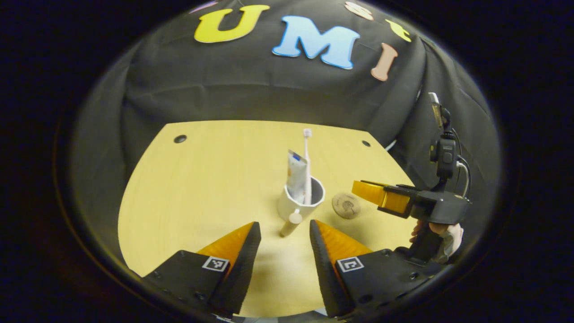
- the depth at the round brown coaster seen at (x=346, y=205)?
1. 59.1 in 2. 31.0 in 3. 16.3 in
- 3
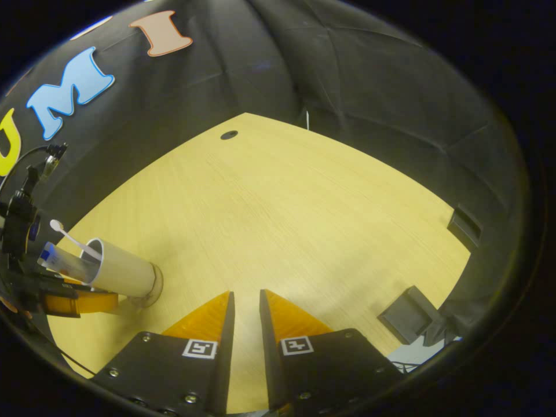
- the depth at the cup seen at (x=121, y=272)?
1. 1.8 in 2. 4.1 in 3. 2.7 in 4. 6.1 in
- 4
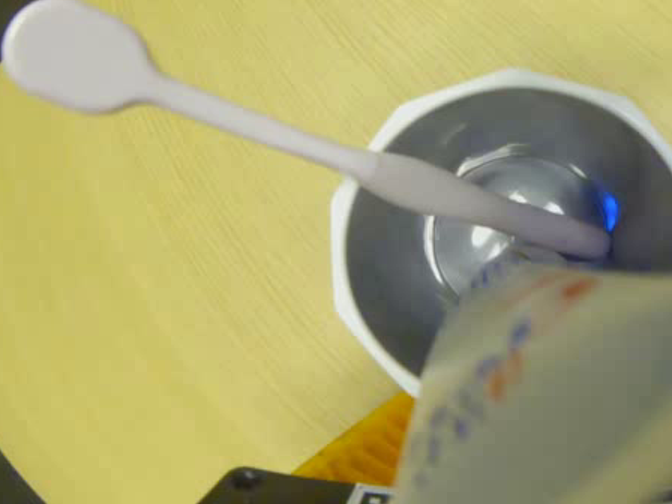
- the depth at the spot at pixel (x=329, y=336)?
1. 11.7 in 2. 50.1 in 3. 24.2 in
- 1
